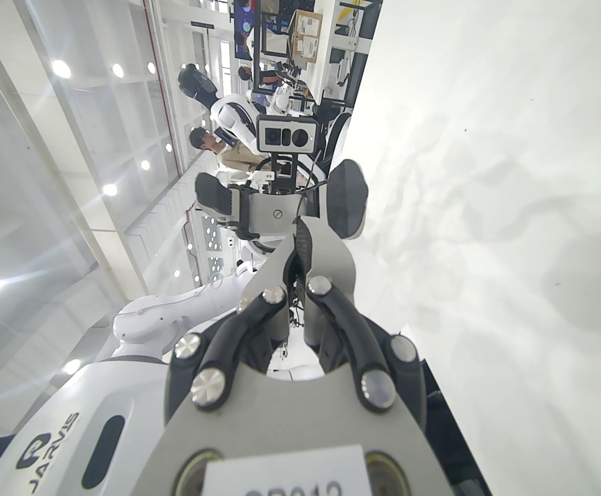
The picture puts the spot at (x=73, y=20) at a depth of 2.81 m.
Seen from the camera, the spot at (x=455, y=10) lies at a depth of 0.21 m.
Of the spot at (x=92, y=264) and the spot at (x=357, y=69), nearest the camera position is the spot at (x=357, y=69).
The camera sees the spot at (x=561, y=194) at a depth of 0.13 m.
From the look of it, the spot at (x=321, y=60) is 1.20 m from the camera.
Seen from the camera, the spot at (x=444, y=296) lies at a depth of 0.21 m.
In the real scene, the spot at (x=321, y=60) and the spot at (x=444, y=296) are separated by 1.50 m, point to point.
